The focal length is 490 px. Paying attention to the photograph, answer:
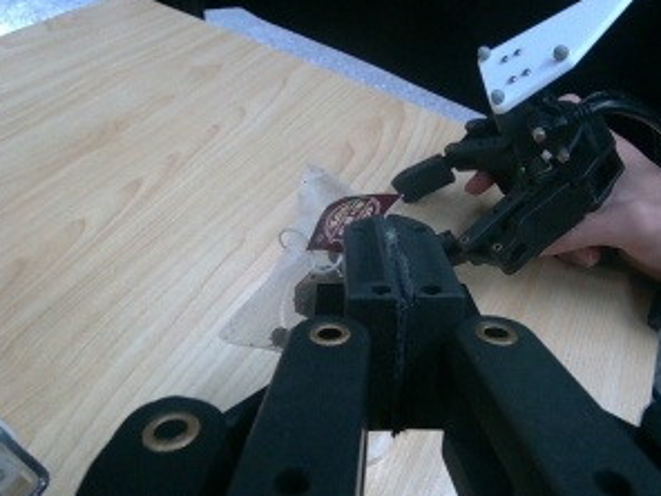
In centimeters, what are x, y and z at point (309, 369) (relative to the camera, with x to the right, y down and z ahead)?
(-0.3, 1.7, 6.7)

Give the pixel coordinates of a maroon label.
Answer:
(338,224)

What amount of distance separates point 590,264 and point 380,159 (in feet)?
0.561

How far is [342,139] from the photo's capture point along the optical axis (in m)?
0.401

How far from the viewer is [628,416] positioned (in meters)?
0.264

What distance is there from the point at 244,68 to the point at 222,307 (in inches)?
10.64

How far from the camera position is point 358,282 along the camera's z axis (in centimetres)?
8.7

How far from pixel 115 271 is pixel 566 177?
263 mm

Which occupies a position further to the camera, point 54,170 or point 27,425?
point 54,170

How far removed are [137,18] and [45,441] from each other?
433 millimetres

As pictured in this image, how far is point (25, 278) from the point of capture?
0.284 m

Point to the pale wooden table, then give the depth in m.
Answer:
(88, 195), 0.332 m

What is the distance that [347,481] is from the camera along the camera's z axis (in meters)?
0.049

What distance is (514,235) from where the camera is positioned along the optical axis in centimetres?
25.9

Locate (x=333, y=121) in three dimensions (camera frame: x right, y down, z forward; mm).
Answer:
(3, -108, 415)

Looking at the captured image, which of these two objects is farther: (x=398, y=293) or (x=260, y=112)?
(x=260, y=112)

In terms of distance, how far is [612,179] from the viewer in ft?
0.851

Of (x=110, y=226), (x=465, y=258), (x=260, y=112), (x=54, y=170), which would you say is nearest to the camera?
(x=465, y=258)

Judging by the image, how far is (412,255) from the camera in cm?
9.6
